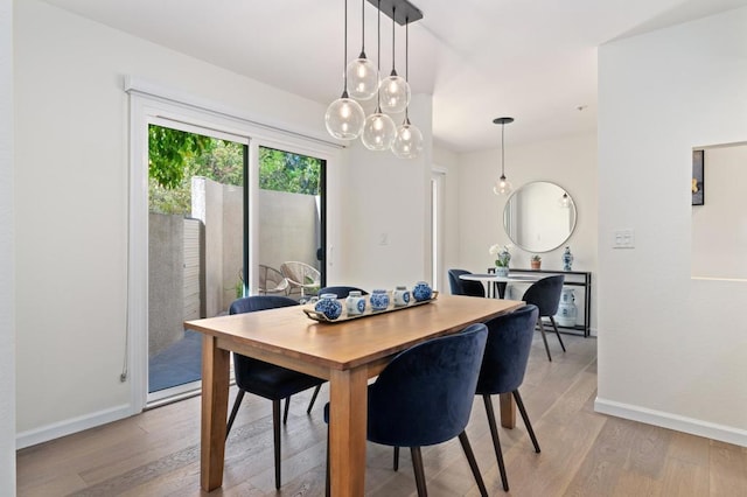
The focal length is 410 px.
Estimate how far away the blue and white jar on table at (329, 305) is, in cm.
185.3
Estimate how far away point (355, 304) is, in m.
2.01
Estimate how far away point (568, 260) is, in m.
4.95
